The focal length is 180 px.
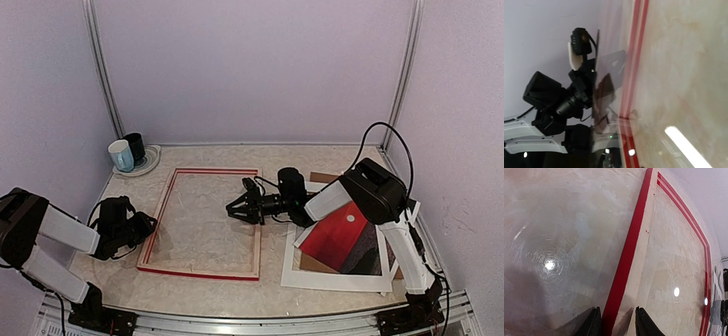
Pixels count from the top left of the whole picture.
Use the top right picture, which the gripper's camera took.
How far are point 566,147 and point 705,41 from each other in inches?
18.35

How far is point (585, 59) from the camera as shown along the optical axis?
0.363 m

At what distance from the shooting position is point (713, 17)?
4.02 inches

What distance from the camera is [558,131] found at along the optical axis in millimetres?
406

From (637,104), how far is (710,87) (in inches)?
7.65

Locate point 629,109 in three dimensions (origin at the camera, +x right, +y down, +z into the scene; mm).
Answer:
(31, 52, 356)

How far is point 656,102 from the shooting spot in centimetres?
21.0

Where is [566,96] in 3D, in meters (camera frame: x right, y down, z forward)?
(-0.100, 0.026, 0.363)

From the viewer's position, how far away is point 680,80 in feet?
0.491

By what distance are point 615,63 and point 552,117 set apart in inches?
7.50

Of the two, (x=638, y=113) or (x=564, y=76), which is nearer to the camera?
(x=638, y=113)

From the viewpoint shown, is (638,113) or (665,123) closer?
(665,123)

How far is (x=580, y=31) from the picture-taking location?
1.145ft

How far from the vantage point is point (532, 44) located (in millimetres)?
576

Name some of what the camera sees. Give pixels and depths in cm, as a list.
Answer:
- rail (635, 63): 30.5 cm

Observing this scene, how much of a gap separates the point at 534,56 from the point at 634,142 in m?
0.478

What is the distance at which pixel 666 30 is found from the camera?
0.591 feet
